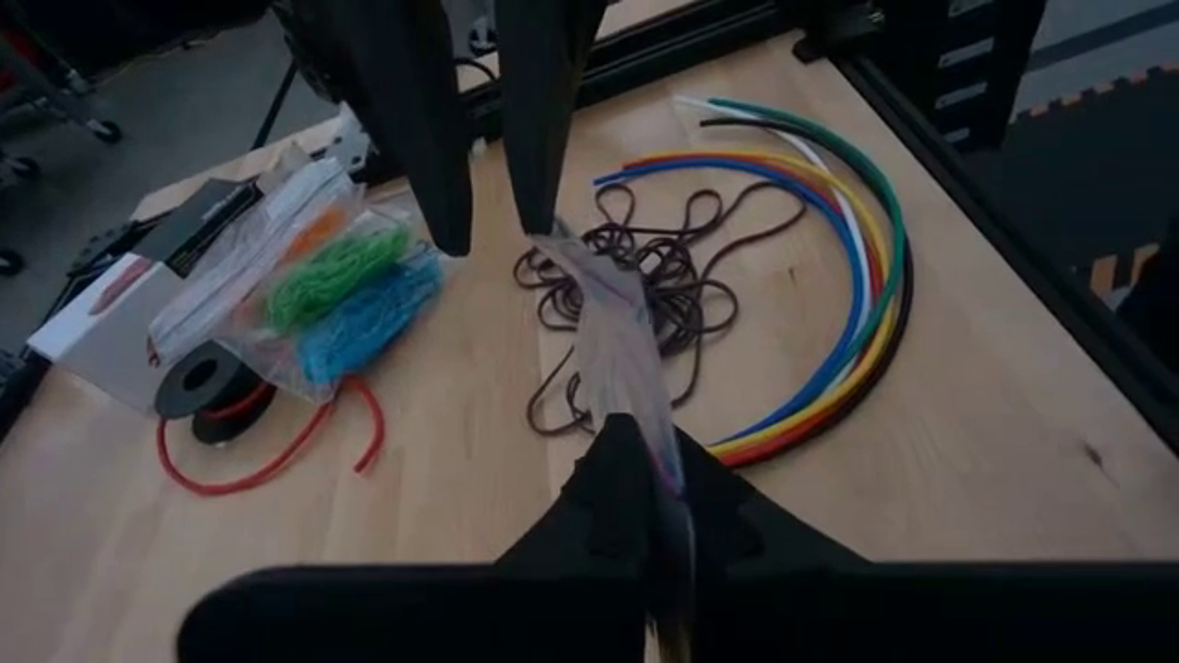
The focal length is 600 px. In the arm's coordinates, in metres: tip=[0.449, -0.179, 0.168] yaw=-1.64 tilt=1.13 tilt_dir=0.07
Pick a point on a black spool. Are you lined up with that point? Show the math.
Black spool: at (210, 383)
Where the gripper would land, going straight down: below the picture
Offset right in the picture ≈ -0.309 m
Offset up in the picture ≈ 0.183 m
Picture right, in the arm's axes = (cos(yaw), sin(yaw)) = (cos(-1.64), sin(-1.64)) = (-0.069, -0.998)
Picture up, in the arm's axes = (-sin(yaw), cos(yaw)) = (0.998, -0.069)
Move = offset right × picture right + offset up × picture up = -0.309 × (-0.069, -0.998) + 0.183 × (0.998, -0.069) = (0.204, 0.296) m
Target = tip + move = (0.449, -0.179) + (0.204, 0.296) = (0.653, 0.117) m
Length of the move = √(0.204² + 0.296²) = 0.359 m
Lined up (within 0.02 m)? 0.359 ≥ 0.02, so no
